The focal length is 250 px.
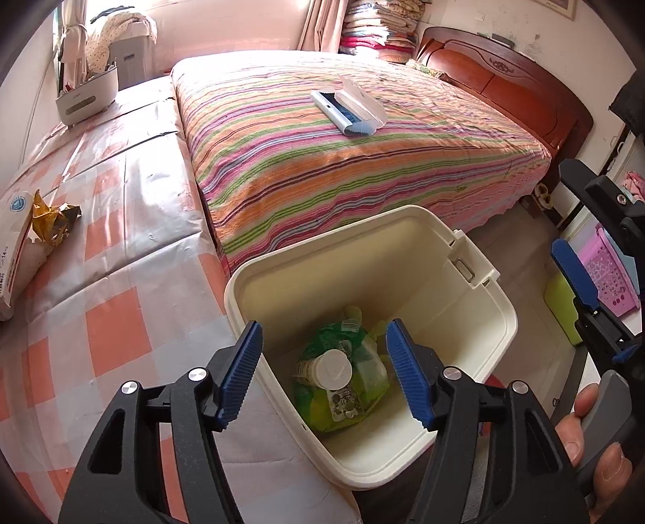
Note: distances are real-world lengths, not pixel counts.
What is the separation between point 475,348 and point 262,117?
1.385 ft

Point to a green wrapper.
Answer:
[363,387]

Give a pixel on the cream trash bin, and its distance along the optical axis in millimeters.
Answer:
[500, 306], 197 millimeters

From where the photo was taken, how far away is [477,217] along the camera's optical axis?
2.437 feet

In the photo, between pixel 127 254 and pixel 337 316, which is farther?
pixel 337 316

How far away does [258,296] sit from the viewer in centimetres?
18.0

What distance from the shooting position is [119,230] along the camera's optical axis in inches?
6.87

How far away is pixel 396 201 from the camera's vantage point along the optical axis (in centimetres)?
38.7

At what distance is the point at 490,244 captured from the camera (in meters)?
1.03

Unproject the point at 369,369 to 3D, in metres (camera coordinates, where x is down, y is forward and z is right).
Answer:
(0.116, 0.259, 0.052)

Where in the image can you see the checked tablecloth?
(113, 330)

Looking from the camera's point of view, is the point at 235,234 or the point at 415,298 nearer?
the point at 235,234

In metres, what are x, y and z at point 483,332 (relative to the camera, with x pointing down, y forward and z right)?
(0.070, 0.213, 0.166)

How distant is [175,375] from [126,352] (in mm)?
42

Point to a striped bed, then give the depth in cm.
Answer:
[363,161], 30.0 cm

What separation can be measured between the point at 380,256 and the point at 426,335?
0.12 m

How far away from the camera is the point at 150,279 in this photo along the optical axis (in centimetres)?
15.5

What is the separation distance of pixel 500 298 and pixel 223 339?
0.791 feet

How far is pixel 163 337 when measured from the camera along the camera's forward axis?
0.437 ft

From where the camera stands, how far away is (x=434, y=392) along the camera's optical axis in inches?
2.69

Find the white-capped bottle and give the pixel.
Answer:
(328, 369)

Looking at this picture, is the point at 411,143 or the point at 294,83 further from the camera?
the point at 294,83
